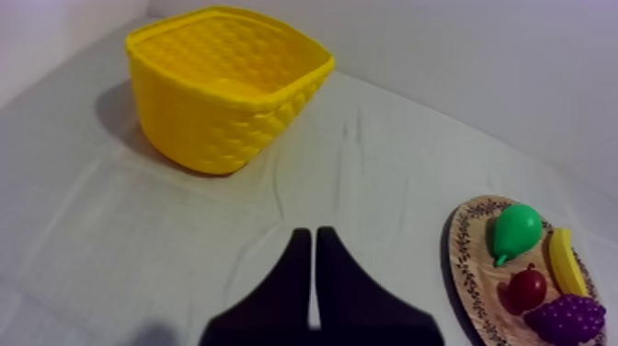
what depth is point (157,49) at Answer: 14.9 inches
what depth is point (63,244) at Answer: 10.5 inches
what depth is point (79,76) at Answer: 17.5 inches
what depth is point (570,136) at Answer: 26.7 inches
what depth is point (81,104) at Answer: 15.9 inches
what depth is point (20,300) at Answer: 8.3 inches
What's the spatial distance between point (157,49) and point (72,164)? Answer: 6.6 inches
